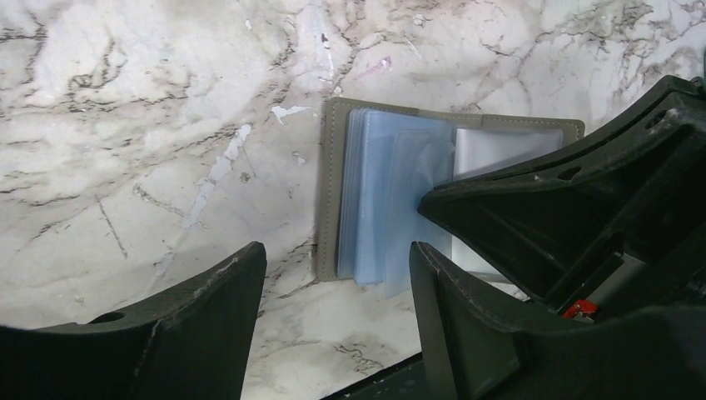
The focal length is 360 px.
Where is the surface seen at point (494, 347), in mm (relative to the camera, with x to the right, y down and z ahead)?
(24, 25, 63)

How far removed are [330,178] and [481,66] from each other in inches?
4.98

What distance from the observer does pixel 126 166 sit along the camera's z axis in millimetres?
165

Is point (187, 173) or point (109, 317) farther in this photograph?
point (187, 173)

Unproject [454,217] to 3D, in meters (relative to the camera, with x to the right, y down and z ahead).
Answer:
(0.052, 0.007, 0.192)

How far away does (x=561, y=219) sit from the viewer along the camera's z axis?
0.158 metres

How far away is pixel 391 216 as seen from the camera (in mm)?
207

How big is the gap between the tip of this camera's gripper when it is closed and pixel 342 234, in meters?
0.062

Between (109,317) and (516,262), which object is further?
(516,262)

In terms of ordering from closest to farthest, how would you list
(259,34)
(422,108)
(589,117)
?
(259,34) → (422,108) → (589,117)

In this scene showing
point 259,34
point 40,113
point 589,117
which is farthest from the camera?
point 589,117

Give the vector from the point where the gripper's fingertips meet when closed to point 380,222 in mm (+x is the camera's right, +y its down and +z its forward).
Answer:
(21, -8, 55)

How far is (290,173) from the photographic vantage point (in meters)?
0.196

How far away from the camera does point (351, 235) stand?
8.09 inches

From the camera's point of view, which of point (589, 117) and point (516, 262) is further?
point (589, 117)

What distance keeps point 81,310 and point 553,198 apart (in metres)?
0.220

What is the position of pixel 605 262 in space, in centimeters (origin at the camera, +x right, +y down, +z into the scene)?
(9.8, 2.3, 14.1)

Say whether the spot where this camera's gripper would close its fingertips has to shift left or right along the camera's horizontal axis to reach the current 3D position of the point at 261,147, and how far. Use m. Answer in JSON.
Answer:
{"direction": "left", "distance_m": 0.042}

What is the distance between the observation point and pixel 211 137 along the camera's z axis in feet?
0.580

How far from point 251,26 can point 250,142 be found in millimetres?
56

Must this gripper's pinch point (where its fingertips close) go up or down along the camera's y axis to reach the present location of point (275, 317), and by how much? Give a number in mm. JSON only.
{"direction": "down", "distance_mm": 46}

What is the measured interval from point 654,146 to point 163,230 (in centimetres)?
20.5

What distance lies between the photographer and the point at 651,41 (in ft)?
0.992

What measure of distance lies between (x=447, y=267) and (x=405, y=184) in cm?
10.1

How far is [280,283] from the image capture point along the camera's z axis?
203 mm

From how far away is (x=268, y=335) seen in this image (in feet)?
0.674

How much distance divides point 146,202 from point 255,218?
52 mm
